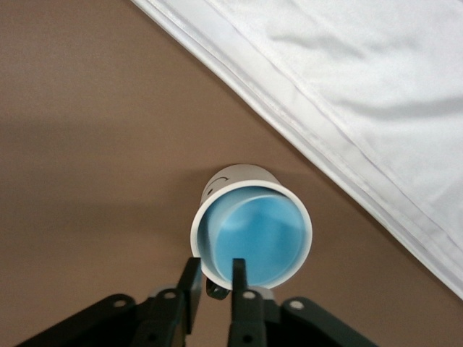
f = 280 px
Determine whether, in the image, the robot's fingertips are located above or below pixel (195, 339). above
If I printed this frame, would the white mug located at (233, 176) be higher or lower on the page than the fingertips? higher
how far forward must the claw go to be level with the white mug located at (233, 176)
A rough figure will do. about 0.08 m
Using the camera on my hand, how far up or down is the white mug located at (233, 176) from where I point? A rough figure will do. up: 0.06 m
